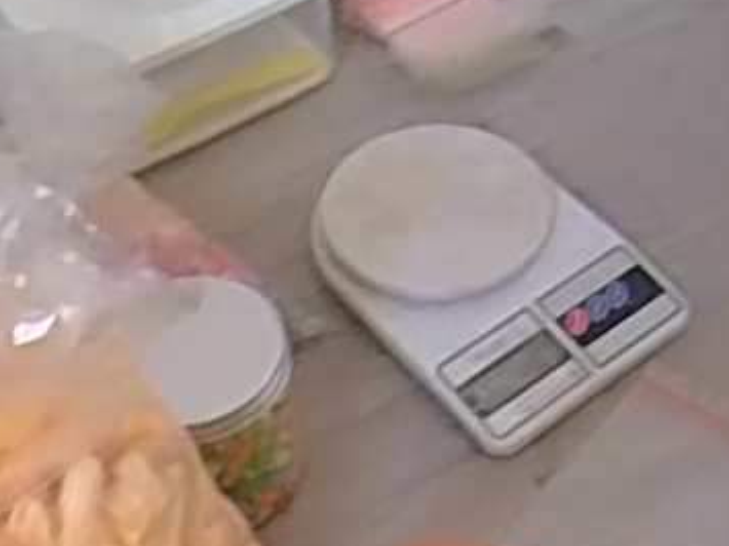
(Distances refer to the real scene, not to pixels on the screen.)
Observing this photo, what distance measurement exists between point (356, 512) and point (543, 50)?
0.386 metres

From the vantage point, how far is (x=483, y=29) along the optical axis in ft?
2.989

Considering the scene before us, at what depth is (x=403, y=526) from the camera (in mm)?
679

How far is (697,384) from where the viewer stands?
70.6cm

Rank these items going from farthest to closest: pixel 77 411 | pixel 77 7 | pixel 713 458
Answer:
1. pixel 77 7
2. pixel 713 458
3. pixel 77 411

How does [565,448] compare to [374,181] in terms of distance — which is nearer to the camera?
[565,448]

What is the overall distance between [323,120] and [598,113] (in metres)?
0.188

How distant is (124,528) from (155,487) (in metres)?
0.022

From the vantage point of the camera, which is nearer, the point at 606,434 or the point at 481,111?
the point at 606,434

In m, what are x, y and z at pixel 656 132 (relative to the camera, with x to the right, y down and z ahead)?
(0.200, -0.097, 0.870)

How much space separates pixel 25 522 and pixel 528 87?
53.0 cm

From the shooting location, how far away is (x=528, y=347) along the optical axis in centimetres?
72.0

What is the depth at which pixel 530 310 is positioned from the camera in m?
0.736

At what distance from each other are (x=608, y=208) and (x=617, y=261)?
0.063 meters

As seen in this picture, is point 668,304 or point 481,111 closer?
point 668,304

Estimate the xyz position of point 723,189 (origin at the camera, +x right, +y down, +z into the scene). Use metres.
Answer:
(0.236, -0.055, 0.830)

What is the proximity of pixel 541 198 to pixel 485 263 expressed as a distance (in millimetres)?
66

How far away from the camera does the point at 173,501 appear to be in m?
0.505

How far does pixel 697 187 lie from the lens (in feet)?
2.726

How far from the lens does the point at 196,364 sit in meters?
0.593

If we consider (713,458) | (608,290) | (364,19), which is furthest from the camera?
(364,19)

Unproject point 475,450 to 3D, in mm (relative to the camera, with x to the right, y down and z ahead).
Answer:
(60, 95, 691)

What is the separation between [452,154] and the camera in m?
0.798
